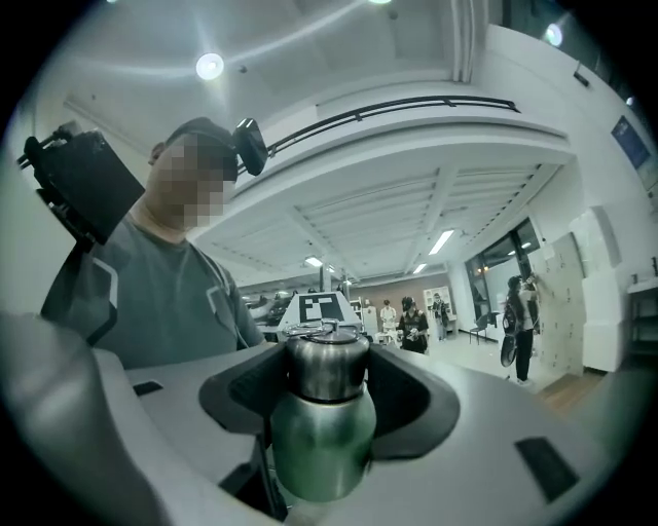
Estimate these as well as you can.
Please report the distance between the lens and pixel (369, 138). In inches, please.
Estimated at 44.2 in.
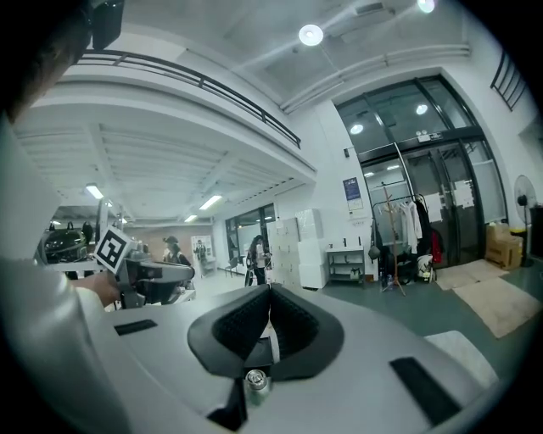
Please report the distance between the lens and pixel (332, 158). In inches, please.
Estimated at 102.1 in.
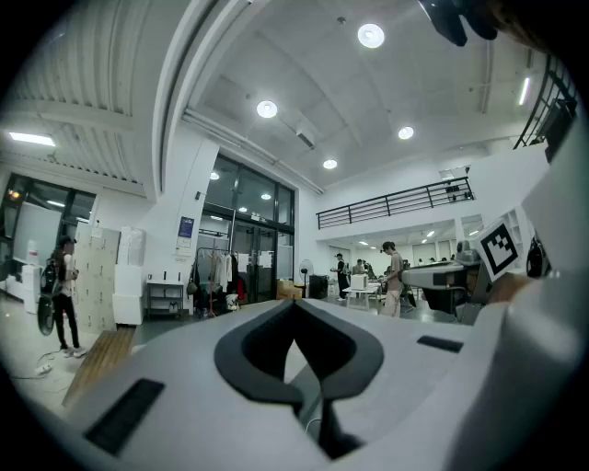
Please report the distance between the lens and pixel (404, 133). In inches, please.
Estimated at 128.1 in.
